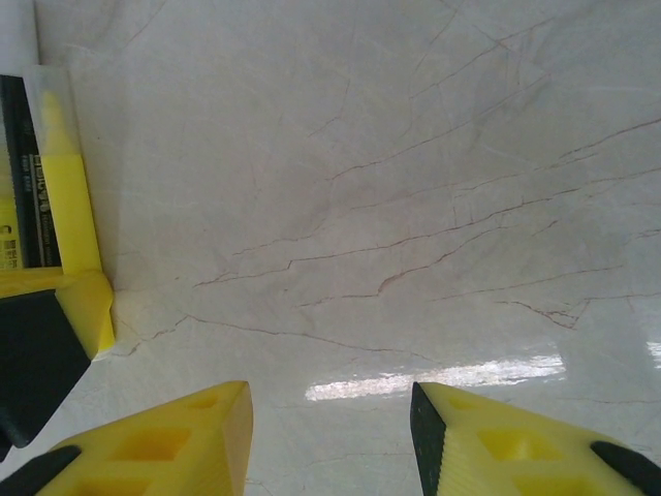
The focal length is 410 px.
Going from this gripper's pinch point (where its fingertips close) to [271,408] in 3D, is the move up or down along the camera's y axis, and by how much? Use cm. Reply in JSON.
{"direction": "down", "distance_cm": 3.3}

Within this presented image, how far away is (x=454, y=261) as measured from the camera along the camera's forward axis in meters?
0.125

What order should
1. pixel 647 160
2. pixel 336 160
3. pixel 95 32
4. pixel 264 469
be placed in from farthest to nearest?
pixel 264 469 → pixel 95 32 → pixel 336 160 → pixel 647 160

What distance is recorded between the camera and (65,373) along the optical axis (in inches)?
6.23

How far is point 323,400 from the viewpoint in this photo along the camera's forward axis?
16.0 centimetres

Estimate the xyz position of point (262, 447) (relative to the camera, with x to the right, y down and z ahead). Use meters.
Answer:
(-0.028, 0.089, 0.182)

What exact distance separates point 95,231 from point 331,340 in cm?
12.4

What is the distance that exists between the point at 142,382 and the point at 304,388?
9.6 centimetres

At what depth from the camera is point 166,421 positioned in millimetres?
71

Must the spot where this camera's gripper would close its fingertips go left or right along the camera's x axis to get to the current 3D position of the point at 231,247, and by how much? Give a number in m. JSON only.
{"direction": "left", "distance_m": 0.038}

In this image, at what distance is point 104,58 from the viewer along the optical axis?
160mm

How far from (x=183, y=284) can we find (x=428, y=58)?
129 mm

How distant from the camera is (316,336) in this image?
0.503 feet

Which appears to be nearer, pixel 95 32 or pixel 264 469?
pixel 95 32

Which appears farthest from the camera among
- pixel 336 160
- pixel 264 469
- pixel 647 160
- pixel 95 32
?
pixel 264 469

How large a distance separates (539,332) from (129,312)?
175 mm

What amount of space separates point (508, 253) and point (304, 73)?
0.274 ft

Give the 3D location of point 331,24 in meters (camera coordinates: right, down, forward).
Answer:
(0.002, -0.068, 0.121)

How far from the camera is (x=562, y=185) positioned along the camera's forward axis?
0.108 meters

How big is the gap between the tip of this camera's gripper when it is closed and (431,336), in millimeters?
54

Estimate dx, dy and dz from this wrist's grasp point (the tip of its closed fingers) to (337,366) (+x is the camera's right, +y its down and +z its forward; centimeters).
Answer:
(0.3, 0.9, 6.0)

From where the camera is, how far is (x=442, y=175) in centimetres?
12.0

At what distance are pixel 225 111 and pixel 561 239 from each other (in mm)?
115

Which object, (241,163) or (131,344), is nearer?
(241,163)

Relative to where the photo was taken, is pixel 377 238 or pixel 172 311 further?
pixel 172 311

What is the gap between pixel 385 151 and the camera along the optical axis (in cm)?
12.5

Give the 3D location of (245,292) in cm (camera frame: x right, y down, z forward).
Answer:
(-3.2, 1.7, 16.2)
